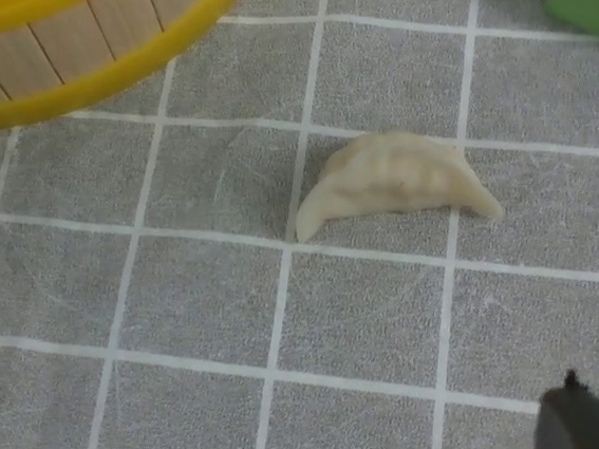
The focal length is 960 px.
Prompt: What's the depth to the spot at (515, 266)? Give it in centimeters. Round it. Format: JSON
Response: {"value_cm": 28}

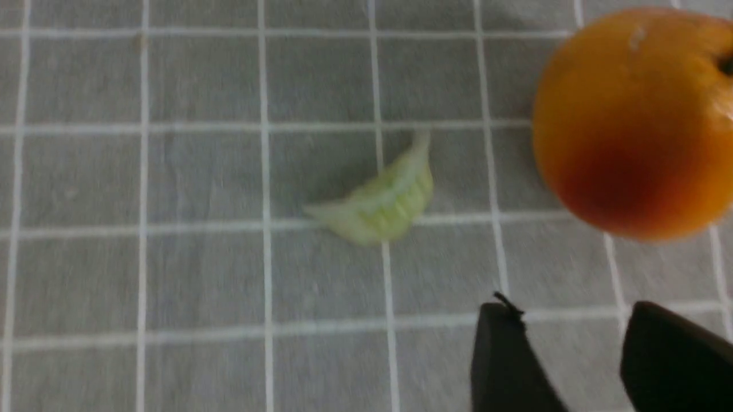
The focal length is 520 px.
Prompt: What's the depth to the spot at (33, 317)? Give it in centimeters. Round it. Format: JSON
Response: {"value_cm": 19}

